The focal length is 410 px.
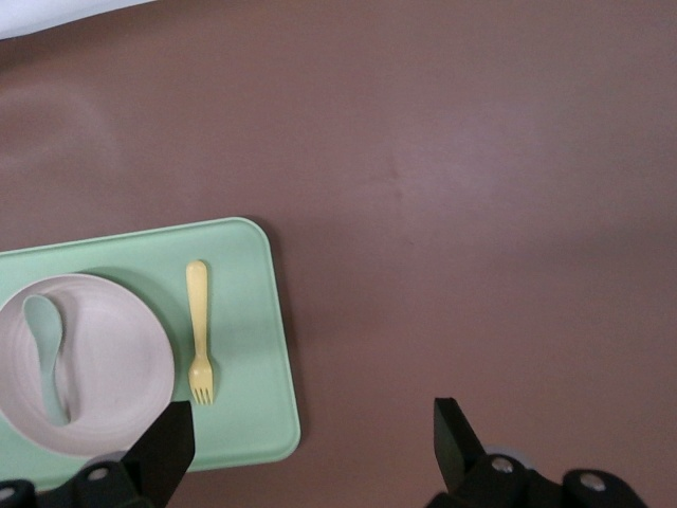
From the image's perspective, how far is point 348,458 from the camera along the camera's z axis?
450 millimetres

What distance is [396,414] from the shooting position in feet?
1.454

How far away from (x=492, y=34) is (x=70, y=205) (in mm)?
461

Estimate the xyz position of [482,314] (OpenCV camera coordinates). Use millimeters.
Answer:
(149, 62, 428)

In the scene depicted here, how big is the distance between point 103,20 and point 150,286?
269 millimetres

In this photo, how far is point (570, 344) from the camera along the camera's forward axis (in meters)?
0.430

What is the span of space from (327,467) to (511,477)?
0.402m

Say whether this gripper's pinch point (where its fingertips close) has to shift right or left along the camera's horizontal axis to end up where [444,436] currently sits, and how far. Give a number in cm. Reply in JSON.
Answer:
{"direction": "right", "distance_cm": 4.5}

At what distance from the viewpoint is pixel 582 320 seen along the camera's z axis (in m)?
0.426

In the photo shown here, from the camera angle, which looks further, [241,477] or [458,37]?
[241,477]

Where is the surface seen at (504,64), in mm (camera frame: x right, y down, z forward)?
(160, -188, 398)

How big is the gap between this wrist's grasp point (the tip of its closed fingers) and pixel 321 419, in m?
0.306

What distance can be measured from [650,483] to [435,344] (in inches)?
11.20

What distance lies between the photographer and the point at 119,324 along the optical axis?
1.416 ft

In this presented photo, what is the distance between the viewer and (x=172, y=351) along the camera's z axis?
437mm

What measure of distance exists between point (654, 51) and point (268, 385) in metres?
0.512

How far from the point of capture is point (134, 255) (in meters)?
0.425

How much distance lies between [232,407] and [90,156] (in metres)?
0.303

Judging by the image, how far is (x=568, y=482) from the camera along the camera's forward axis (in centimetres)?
9.6

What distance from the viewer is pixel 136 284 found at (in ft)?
1.407

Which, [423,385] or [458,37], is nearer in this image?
[458,37]

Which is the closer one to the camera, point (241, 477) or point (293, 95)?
point (293, 95)

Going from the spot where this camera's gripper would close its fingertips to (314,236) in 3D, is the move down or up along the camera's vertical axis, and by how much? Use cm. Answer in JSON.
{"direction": "up", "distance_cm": 7.9}

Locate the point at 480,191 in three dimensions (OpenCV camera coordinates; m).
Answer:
(0.141, -0.065, 0.413)

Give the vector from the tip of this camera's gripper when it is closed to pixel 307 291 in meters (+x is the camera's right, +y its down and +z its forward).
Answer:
(-0.025, -0.022, 0.266)
